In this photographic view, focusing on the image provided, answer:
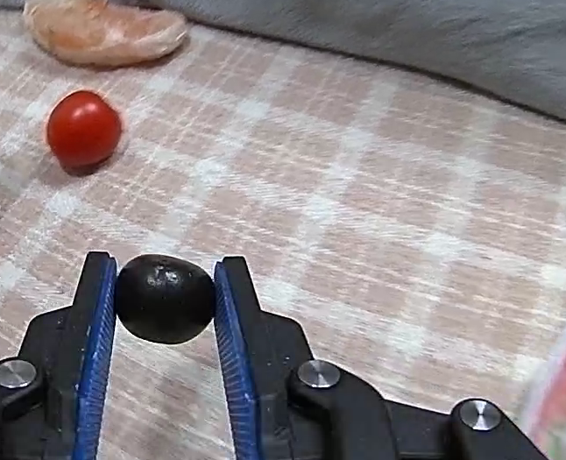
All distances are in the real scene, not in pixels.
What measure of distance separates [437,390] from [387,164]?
0.307ft

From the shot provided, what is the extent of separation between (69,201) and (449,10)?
0.18m

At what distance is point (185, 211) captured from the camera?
211 millimetres

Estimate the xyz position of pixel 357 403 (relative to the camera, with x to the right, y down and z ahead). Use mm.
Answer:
(12, 27, 81)

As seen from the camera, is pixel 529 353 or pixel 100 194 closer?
pixel 529 353

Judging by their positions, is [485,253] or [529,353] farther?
[485,253]

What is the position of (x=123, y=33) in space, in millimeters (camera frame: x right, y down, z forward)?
(-76, -94, 240)

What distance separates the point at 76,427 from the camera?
0.234 feet

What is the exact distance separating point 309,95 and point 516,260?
0.12 meters

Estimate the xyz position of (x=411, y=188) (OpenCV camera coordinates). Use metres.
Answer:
(0.052, -0.015, 0.214)

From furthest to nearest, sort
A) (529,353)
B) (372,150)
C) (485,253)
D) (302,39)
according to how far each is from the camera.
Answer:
(302,39), (372,150), (485,253), (529,353)

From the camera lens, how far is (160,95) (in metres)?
0.24

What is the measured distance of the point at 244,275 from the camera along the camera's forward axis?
0.12 meters

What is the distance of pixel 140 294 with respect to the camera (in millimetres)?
112

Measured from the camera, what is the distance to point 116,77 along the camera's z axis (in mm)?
250

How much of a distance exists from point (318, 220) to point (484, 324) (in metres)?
0.08

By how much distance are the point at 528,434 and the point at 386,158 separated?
12.7cm

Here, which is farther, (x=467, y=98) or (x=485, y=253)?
(x=467, y=98)

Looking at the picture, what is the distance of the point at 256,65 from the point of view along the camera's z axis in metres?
0.25

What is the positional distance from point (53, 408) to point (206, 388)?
4.21 inches

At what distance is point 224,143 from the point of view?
227 mm

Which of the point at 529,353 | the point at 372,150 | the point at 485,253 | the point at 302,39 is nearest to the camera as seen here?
the point at 529,353

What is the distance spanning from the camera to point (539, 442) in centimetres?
13.5
